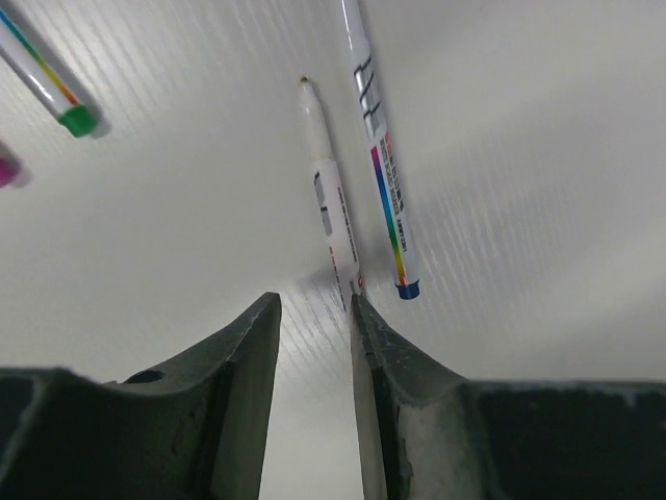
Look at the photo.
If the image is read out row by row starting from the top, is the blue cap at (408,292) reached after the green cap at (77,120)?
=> yes
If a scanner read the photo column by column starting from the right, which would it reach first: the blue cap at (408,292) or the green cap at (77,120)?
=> the blue cap
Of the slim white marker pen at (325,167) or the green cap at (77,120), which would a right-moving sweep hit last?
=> the slim white marker pen
